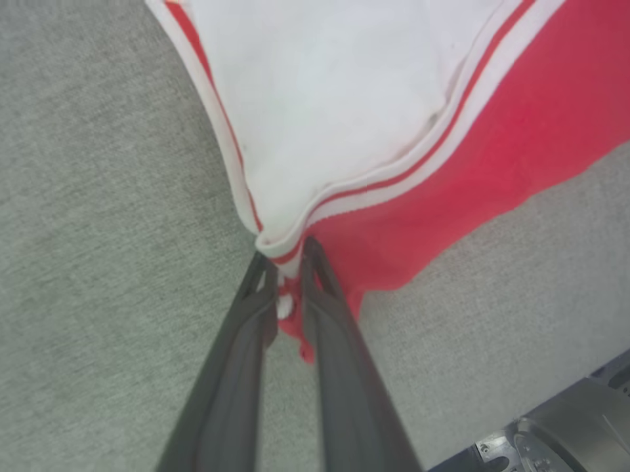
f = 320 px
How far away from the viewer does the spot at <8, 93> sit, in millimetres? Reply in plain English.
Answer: The spot at <8, 93> sits 95 millimetres from the camera.
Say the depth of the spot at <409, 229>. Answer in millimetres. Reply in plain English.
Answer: The estimated depth of the spot at <409, 229> from the camera is 122 millimetres.
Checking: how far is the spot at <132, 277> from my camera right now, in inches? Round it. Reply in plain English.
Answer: The camera sees the spot at <132, 277> at a depth of 4 inches.
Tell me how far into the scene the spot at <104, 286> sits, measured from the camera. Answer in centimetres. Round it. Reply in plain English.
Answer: The range from the camera to the spot at <104, 286> is 11 centimetres.
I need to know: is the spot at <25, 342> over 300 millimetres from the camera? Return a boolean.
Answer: False
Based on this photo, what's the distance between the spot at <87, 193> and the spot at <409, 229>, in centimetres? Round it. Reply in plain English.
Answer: The segment joining the spot at <87, 193> and the spot at <409, 229> has a length of 11 centimetres.
